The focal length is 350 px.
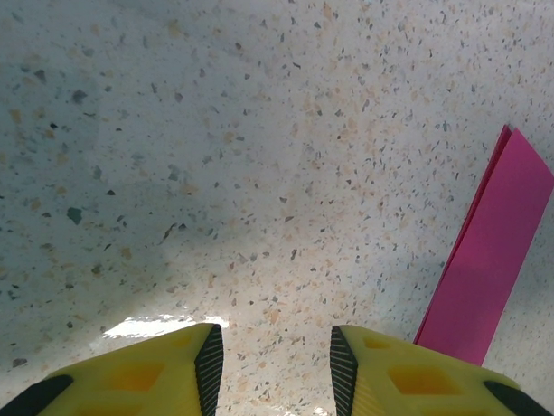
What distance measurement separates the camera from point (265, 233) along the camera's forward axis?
121mm

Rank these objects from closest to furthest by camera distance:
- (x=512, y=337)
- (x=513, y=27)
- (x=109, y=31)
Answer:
1. (x=109, y=31)
2. (x=513, y=27)
3. (x=512, y=337)

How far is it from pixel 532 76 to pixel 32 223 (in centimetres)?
24.8

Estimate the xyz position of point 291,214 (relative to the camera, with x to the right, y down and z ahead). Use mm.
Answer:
(5, 2, 126)

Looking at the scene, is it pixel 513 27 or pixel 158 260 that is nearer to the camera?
pixel 158 260

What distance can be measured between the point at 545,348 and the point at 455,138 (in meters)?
0.28

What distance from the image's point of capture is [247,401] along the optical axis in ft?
0.44

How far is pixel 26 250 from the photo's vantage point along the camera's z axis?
0.08m

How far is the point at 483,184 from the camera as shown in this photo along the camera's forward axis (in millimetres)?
195

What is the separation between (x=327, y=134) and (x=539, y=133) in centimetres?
17.6

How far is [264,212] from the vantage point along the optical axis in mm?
119

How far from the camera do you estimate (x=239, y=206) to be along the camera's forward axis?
11.3 cm

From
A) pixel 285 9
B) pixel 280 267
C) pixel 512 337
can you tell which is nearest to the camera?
pixel 285 9

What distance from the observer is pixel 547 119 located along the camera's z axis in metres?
0.22

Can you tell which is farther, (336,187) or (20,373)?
(336,187)

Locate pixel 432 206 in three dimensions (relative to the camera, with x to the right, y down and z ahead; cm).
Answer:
(7.6, -0.1, 17.4)

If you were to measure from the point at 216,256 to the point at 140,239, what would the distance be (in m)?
0.03

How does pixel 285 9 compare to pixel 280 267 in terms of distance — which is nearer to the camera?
pixel 285 9

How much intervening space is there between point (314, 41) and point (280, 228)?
2.49 inches

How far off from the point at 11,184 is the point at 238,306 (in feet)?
0.25

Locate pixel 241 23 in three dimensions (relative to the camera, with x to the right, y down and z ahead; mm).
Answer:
(-10, -53, 100)

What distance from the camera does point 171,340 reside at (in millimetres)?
78

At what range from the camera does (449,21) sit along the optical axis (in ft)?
0.49
